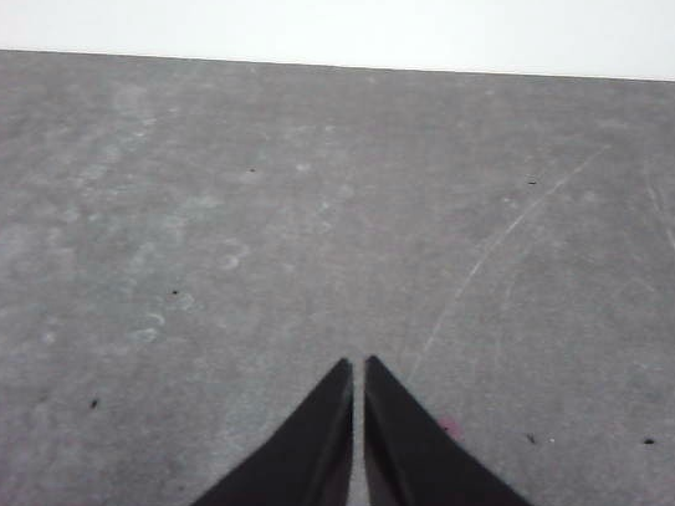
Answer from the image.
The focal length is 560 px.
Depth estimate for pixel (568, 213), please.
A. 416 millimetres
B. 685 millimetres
A. 416 millimetres
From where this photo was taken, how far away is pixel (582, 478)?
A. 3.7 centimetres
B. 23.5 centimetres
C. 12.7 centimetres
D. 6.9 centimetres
B. 23.5 centimetres
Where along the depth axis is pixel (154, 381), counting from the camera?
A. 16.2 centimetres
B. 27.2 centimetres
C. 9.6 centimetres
B. 27.2 centimetres
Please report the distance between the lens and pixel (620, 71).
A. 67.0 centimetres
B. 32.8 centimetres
A. 67.0 centimetres
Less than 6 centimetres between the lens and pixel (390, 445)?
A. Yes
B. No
B. No
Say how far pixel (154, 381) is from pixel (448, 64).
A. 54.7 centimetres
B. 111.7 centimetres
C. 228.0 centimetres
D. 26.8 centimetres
A. 54.7 centimetres
